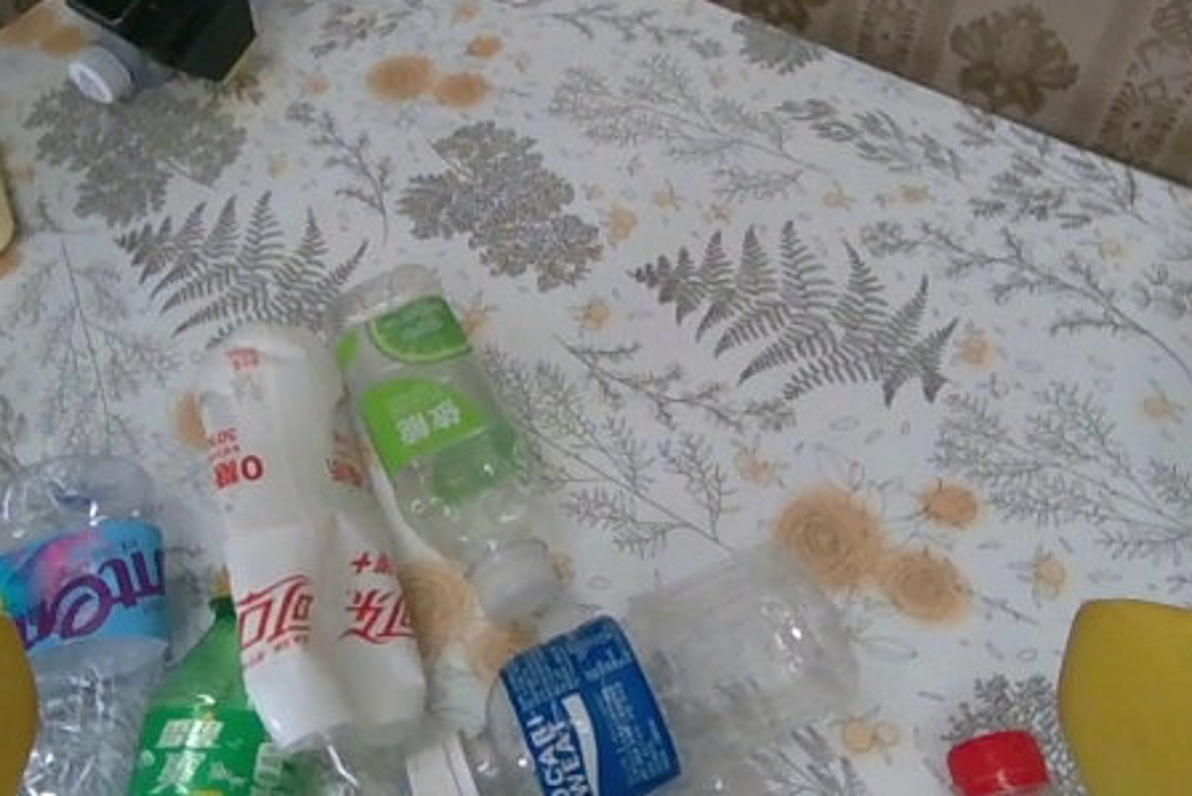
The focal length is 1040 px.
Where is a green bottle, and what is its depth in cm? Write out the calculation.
Location: (216, 794)
Edges: (138, 744), (293, 769)
Span in the image = √((293 - 138)² + (769 - 744)²) = 157 px
True span ≈ 5.5 cm
Distance from the camera = focal length · true span / span in the image = 1040 · 5.5 / 157 = 36.4 cm
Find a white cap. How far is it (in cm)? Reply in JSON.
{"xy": [440, 776], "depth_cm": 35.7}
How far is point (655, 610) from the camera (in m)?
0.396
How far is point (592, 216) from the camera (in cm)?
55.8
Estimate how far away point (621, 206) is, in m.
0.561
